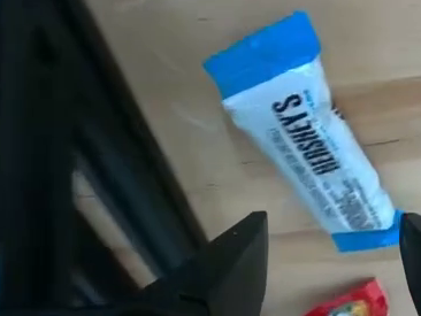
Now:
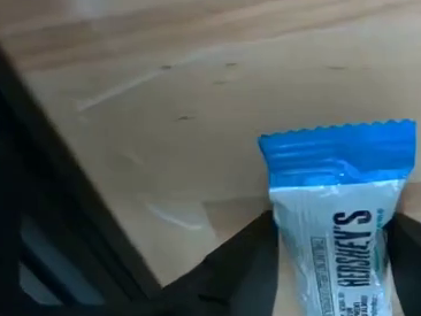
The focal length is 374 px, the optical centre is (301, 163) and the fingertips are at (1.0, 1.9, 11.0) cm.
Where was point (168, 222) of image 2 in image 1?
[191, 125]
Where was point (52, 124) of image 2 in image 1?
[102, 33]
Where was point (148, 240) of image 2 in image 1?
[176, 145]
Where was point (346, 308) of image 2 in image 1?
[339, 199]
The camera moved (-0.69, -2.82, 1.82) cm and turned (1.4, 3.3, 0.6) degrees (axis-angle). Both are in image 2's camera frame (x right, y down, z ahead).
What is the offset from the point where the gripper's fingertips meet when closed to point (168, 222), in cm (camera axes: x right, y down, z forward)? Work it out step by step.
In image 1: (191, 125)
Lens distortion: small
Corrected for the turn = (191, 125) rotated by (-1.4, -3.3, -0.6) degrees = (167, 135)
Shift in y = 135 - 222 = -87 px
Pixels from centre = 135 - 163 = -28 px
Depth = (focal length · move down - pixels from centre · move ahead) / shift = (374 · (-2.82) - (-28) · 1.82) / (-87) = (-1054.68 - (-50.96)) / (-87) = -1003.72 / (-87) = 11.5 cm
Right of the camera = (x - centre x) · depth / focal length = (168 - 301) · 11.5 / 374 = -4.1 cm
Down from the camera = (y - centre y) · depth / focal length = (222 - 163) · 11.5 / 374 = 1.8 cm
From the fingertips = (right, down, depth) - fingertips = (-4.1, 1.8, 11.5) - (1.0, 1.9, 11.0) = (-5.1, -0.1, 0.5) cm
Would closing now pinch that exact spot? no
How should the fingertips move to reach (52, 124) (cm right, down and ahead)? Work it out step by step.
In image 1: (102, 33)
Lens distortion: small
Corrected for the turn = (102, 33) rotated by (-1.4, -3.3, -0.6) degrees = (74, 41)
Shift in y = 41 - 124 = -83 px
Pixels from centre = 41 - 163 = -122 px
Depth = (focal length · move down - pixels from centre · move ahead) / shift = (374 · (-2.82) - (-122) · 1.82) / (-83) = (-1054.68 - (-222.04)) / (-83) = -832.64 / (-83) = 10.0 cm
Right of the camera = (x - centre x) · depth / focal length = (52 - 301) · 10.0 / 374 = -6.7 cm
Down from the camera = (y - centre y) · depth / focal length = (124 - 163) · 10.0 / 374 = -1.0 cm
From the fingertips = (right, down, depth) - fingertips = (-6.7, -1.0, 10.0) - (1.0, 1.9, 11.0) = (-7.7, -2.9, -1.0) cm
Would closing now pinch that exact spot? no
